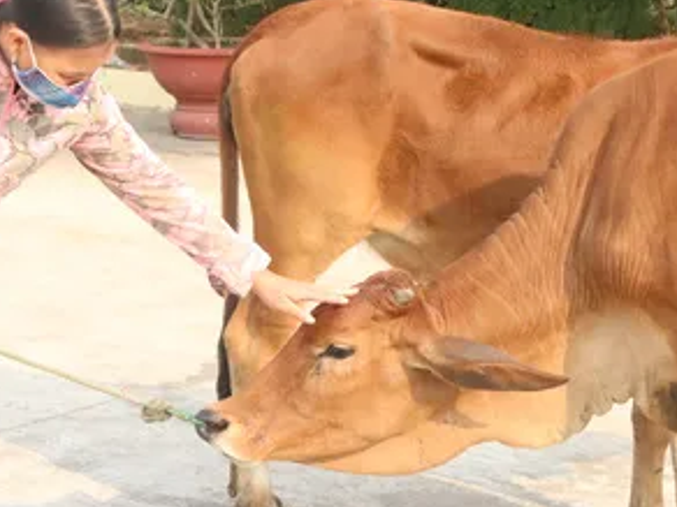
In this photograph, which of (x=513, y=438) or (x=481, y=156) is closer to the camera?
(x=513, y=438)

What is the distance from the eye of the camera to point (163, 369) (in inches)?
273

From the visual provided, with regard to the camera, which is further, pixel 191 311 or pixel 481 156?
pixel 191 311

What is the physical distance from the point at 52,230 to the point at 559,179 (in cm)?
553

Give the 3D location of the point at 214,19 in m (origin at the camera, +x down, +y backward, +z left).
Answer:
(-1.90, -14.37, 1.00)

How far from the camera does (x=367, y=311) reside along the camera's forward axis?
14.1 ft

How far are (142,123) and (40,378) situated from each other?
739 cm

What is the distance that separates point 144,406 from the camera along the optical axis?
14.2 feet

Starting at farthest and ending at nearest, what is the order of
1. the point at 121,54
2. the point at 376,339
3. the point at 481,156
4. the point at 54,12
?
the point at 121,54
the point at 481,156
the point at 376,339
the point at 54,12

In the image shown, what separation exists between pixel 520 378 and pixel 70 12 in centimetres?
130

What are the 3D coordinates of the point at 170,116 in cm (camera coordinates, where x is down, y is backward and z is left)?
(-105, -1366, 130)

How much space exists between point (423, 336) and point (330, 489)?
1.54 meters

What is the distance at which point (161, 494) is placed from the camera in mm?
5586

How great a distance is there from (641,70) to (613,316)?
2.04 ft

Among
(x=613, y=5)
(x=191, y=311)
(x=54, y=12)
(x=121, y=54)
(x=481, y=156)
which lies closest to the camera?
(x=54, y=12)

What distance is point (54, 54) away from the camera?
371 centimetres

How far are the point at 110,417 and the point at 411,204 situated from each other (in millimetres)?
1599

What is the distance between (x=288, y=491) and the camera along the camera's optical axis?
18.6 feet

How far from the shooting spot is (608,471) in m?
6.00

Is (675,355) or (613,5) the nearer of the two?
(675,355)

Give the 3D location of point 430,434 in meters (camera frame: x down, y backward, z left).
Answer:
(0.45, -4.40, -0.22)

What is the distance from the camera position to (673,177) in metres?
4.26

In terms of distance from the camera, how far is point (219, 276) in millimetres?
4307
